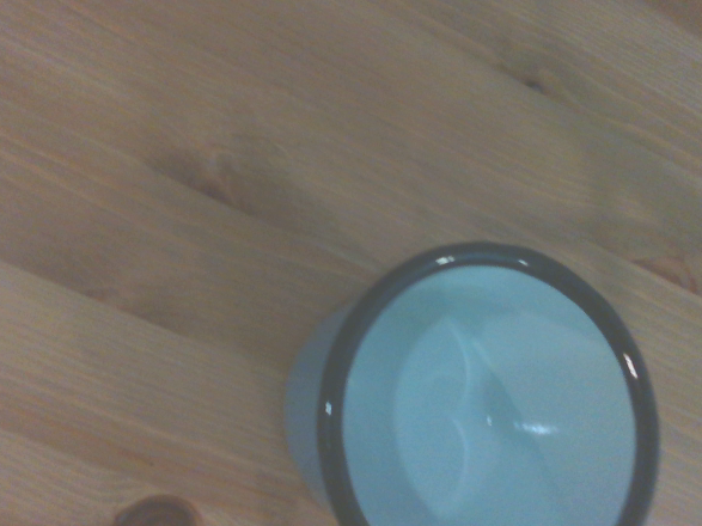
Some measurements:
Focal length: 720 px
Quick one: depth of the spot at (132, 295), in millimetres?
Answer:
236
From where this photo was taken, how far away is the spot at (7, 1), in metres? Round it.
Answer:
0.24
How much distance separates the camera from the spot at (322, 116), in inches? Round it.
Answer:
10
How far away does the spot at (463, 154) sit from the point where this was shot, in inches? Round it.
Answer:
11
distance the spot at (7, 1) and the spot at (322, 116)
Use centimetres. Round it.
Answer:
11
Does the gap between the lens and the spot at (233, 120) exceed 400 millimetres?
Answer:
Nope
